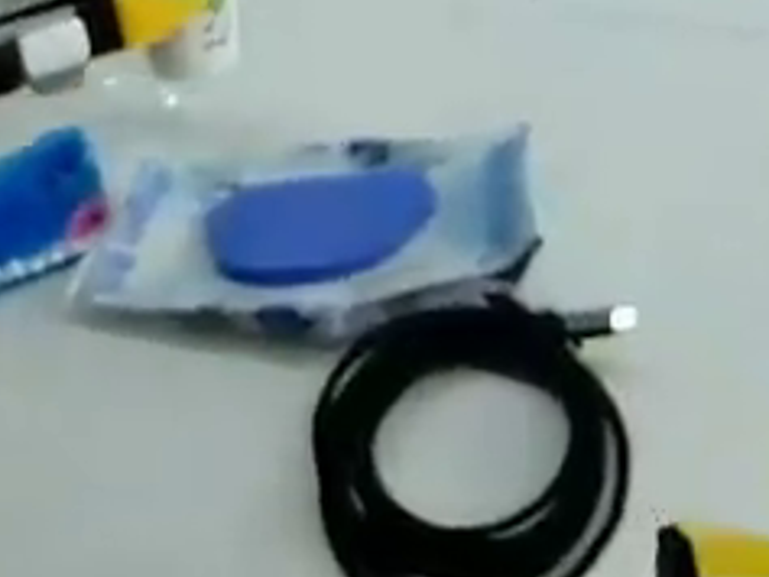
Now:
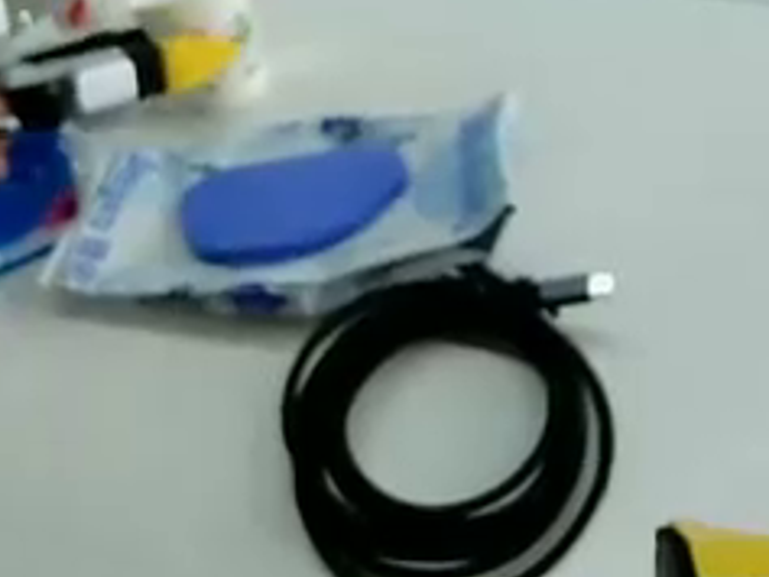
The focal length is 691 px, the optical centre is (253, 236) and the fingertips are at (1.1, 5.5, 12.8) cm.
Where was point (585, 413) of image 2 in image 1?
[605, 442]
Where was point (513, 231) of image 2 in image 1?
[540, 263]
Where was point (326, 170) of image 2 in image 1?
[352, 193]
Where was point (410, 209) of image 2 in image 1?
[437, 236]
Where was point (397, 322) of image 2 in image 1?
[424, 348]
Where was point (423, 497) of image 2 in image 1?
[446, 519]
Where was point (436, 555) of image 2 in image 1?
[458, 576]
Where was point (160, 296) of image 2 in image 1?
[189, 313]
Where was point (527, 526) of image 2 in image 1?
[546, 551]
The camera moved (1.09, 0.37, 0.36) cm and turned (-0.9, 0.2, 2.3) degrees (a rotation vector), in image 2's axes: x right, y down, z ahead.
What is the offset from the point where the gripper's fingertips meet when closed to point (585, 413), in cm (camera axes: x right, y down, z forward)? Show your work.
In image 1: (605, 442)
Lens distortion: too large to triangulate
Depth by eye ~ 18.7 cm
Right of the camera ~ 10.0 cm
Down from the camera ~ 5.4 cm
From the fingertips = (right, down, depth) - fingertips = (10.0, 5.4, 18.7) - (1.1, 5.5, 12.8) = (8.9, -0.1, 5.9) cm
If I closed now, would that point be between the fingertips? no
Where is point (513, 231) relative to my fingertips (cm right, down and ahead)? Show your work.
In image 1: (540, 263)
Lens distortion: too large to triangulate
Depth by eye ~ 26.3 cm
Right of the camera ~ 10.4 cm
Down from the camera ~ -0.2 cm
From the fingertips = (right, down, depth) - fingertips = (10.4, -0.2, 26.3) - (1.1, 5.5, 12.8) = (9.3, -5.7, 13.5) cm
If I closed now, would that point be between the fingertips? no
